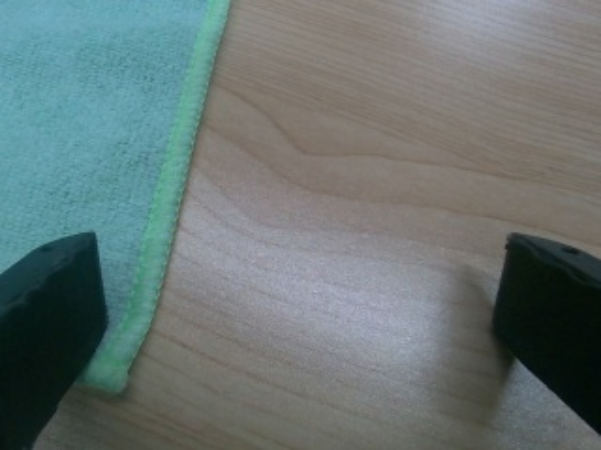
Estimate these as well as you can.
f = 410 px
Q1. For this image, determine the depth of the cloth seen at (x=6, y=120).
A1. It's 0.100 meters away.

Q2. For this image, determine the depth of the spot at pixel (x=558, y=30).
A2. It's 0.141 meters away.

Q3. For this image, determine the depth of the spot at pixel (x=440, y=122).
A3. It's 0.124 meters away.

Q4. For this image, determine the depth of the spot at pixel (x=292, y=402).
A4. It's 0.092 meters away.

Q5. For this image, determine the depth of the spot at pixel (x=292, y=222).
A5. It's 0.108 meters away.

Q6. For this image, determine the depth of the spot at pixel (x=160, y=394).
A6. It's 0.090 meters away.

